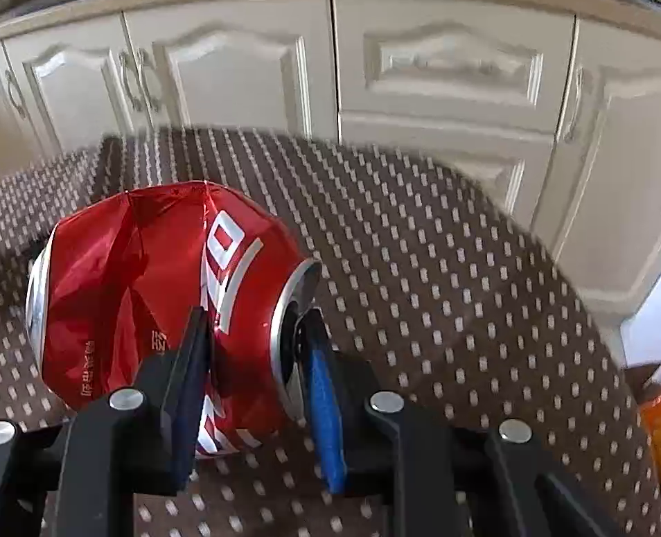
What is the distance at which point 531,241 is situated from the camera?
23.4cm

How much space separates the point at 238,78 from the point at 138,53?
21.6 cm

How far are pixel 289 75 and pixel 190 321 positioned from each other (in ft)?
2.256

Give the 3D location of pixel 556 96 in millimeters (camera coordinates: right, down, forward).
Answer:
(402, -273, 619)

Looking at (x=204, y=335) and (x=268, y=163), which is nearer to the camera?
(x=204, y=335)

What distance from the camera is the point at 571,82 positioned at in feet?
1.943

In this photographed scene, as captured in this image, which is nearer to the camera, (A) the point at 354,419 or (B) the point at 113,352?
(A) the point at 354,419

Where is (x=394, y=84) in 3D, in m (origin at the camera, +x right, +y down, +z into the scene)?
(0.117, -0.305, 0.673)

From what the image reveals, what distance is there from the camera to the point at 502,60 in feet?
1.966

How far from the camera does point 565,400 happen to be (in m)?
0.169

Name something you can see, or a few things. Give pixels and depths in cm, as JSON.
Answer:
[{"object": "table", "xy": [449, 262], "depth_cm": 22.7}, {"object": "dented can", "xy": [158, 303], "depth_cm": 12.5}]

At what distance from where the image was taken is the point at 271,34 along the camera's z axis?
64.2 cm

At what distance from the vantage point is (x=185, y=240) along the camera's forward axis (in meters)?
0.131

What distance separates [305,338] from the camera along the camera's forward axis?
0.104m

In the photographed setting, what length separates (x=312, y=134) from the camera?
0.776 metres

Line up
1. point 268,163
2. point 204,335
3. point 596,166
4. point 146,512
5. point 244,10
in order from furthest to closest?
point 596,166, point 244,10, point 268,163, point 146,512, point 204,335

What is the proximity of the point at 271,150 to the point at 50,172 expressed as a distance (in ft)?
0.653

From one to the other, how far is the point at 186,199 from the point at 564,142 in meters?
0.748
